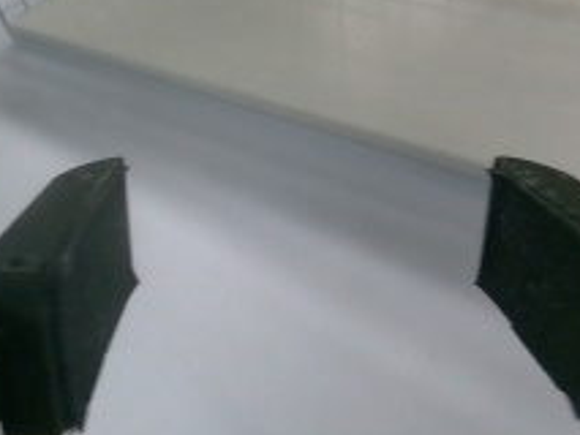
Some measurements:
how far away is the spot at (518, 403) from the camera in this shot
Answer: It's roughly 18 centimeters from the lens.
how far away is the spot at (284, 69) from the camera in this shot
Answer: It's roughly 29 centimeters from the lens.
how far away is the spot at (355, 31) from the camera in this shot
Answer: It's roughly 30 centimeters from the lens.
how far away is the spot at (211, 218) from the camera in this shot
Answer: It's roughly 25 centimeters from the lens.
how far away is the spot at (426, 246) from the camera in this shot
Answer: It's roughly 22 centimeters from the lens.
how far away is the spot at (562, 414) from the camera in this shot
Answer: It's roughly 18 centimeters from the lens.
